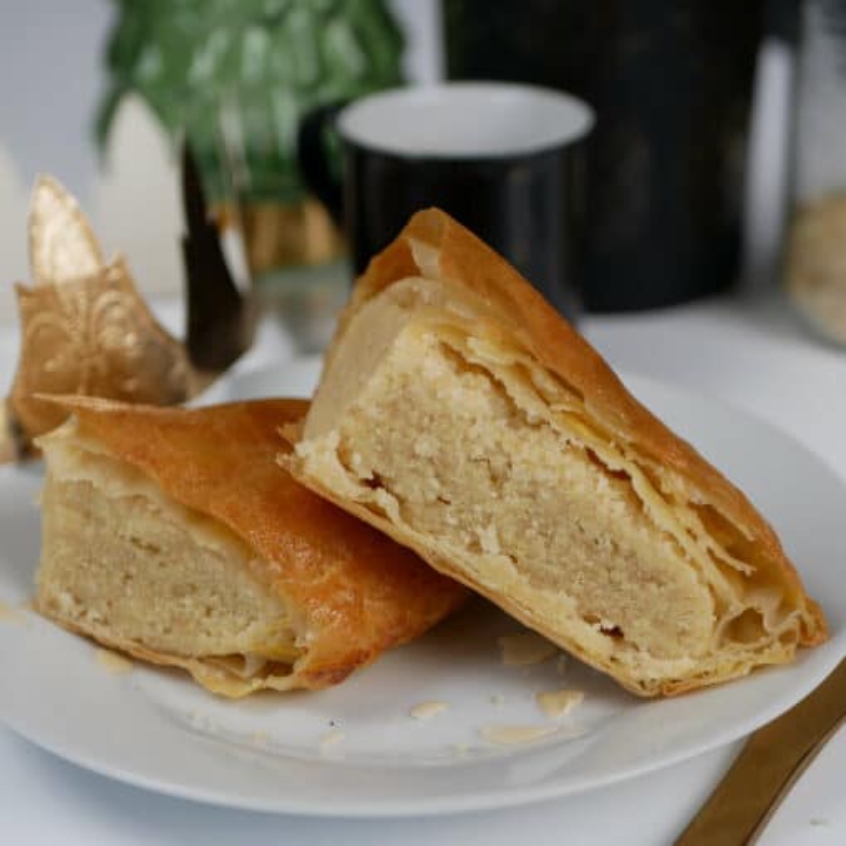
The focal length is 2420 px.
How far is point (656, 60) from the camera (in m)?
0.760
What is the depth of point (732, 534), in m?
0.542
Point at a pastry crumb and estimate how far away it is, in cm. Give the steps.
Position in the image: (515, 734)
Edge pixels: (481, 735), (554, 732)
Size in the image = √((554 - 481)² + (735 - 732)²) = 73 px
Physical size ≈ 1.6 cm
Distance = focal length · physical size / size in the image = 2420 · 1.6 / 73 = 53.0 cm
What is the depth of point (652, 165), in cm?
78.0
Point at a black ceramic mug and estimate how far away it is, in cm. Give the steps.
Position in the image: (463, 173)
Edge pixels: (301, 140), (583, 196)
Size in the image = √((583 - 301)² + (196 - 140)²) = 288 px
Physical size ≈ 8.4 cm
Distance = focal length · physical size / size in the image = 2420 · 8.4 / 288 = 70.6 cm
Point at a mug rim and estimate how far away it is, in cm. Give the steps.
Position in the image: (461, 95)
Edge pixels: (335, 121), (594, 118)
Size in the image = √((594 - 335)² + (121 - 118)²) = 259 px
Physical size ≈ 7.9 cm
Distance = focal length · physical size / size in the image = 2420 · 7.9 / 259 = 73.8 cm
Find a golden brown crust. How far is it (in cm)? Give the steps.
Position in the image: (581, 379)
Edge pixels: (407, 229), (825, 622)
Size in the image = √((825 - 407)² + (622 - 229)²) = 574 px
Physical size ≈ 12.8 cm
Distance = focal length · physical size / size in the image = 2420 · 12.8 / 574 = 54.0 cm
